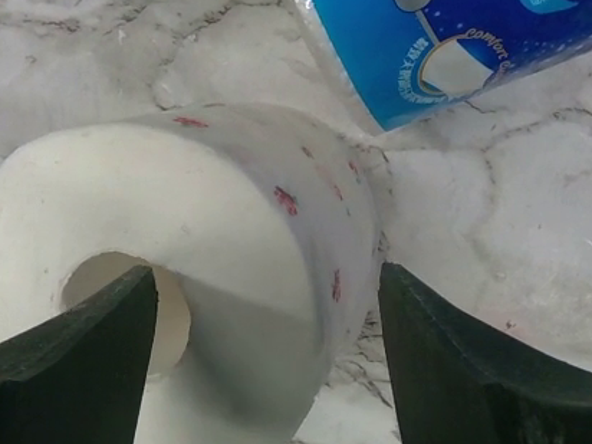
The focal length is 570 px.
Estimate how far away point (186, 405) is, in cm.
15.5
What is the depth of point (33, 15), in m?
0.270
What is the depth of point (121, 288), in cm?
12.5
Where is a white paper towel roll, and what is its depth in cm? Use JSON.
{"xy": [244, 200], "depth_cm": 14.1}
